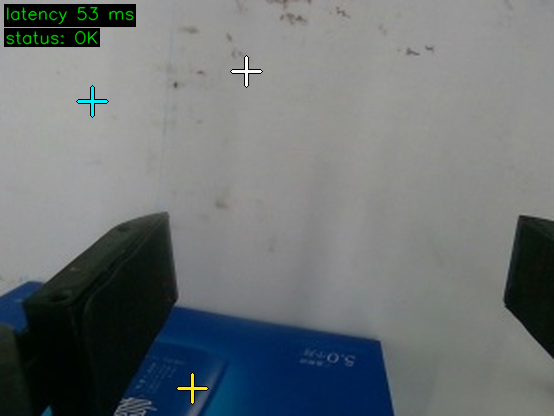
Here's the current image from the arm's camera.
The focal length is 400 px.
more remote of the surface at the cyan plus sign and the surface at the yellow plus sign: The surface at the cyan plus sign
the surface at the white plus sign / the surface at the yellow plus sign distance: 17.6 centimetres
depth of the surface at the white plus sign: 23.2 centimetres
